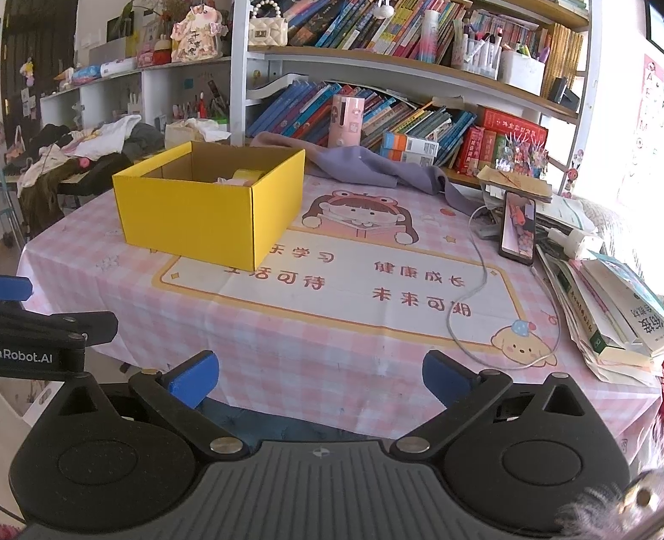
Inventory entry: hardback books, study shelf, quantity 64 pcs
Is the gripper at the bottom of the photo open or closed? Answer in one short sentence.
The gripper is open.

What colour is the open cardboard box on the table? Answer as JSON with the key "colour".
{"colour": "yellow"}

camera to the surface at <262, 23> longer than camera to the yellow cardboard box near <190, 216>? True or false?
True.

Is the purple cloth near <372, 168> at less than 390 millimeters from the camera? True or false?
False.

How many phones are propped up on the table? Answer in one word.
One

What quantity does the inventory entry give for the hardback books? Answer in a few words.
64 pcs

